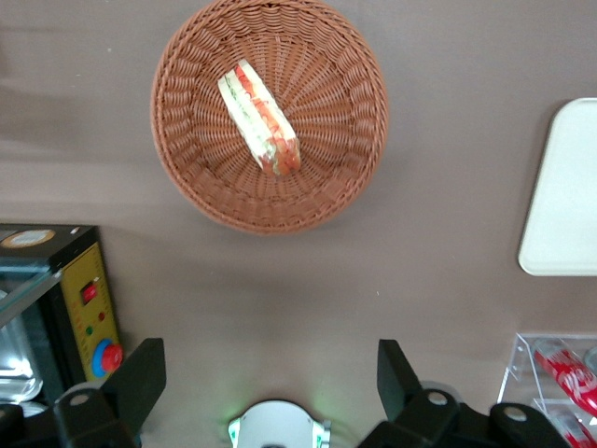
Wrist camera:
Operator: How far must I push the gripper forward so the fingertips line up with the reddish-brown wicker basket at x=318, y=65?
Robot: about 33.7 centimeters
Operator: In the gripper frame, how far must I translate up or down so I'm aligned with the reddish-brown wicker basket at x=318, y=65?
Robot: 20.8 centimeters up
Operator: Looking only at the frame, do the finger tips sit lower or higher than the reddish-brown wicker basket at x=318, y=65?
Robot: lower
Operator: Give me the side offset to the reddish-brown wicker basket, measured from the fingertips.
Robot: 3.6 centimeters right
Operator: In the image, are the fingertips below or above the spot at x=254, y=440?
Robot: above
